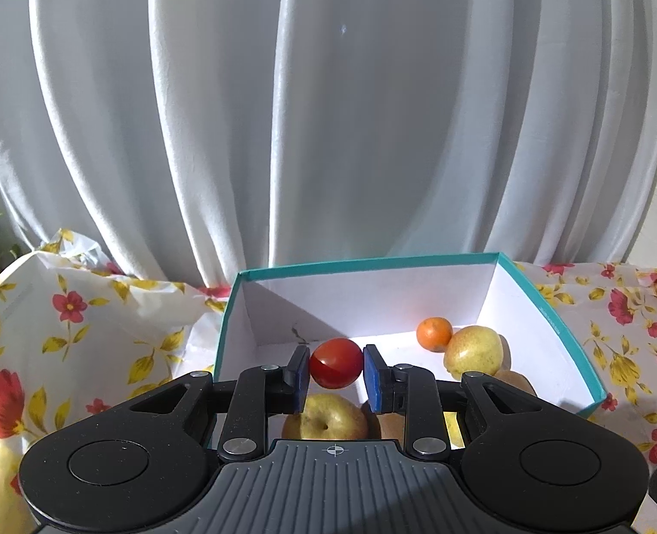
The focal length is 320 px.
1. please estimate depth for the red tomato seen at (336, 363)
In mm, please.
approximately 134 mm
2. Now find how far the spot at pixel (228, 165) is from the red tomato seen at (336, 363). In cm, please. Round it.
approximately 29 cm
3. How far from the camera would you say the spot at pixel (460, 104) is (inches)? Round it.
approximately 14 in
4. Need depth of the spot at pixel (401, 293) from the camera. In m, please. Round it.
approximately 0.34 m
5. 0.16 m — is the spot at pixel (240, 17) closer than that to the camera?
no
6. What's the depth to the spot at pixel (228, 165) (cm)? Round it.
approximately 35 cm
